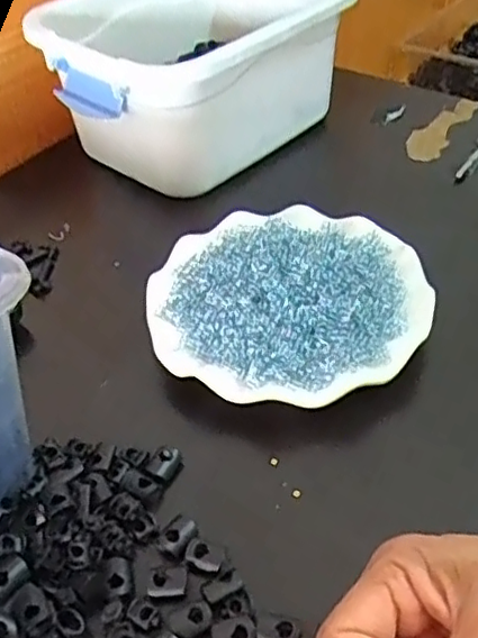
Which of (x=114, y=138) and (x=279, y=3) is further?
(x=279, y=3)

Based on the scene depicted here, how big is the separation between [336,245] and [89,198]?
0.256m

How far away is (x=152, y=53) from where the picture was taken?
654 millimetres

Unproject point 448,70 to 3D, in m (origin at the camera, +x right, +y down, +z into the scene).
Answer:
(0.313, -0.373, 1.030)

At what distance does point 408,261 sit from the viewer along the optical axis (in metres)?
0.470

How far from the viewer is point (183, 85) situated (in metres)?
0.500

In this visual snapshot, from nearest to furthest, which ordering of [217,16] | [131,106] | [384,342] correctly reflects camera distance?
1. [384,342]
2. [131,106]
3. [217,16]

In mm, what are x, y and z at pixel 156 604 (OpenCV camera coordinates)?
(-39, 138, 335)

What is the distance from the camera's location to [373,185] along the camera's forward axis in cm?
62.9

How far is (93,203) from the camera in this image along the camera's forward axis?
624mm

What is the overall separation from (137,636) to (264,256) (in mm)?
241

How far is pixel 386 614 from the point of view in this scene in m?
0.256

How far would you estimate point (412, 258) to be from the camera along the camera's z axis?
0.470 metres

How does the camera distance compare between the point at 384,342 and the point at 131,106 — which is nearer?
the point at 384,342

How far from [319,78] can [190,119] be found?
5.93 inches

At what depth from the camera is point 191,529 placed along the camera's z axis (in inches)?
14.12

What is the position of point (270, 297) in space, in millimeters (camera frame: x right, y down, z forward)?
(20, -14, 436)

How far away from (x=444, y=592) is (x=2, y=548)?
0.213 meters

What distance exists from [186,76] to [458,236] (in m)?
0.286

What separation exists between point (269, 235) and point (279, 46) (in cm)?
17.0

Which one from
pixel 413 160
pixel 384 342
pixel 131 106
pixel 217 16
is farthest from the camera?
pixel 217 16

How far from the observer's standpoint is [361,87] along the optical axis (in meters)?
0.674
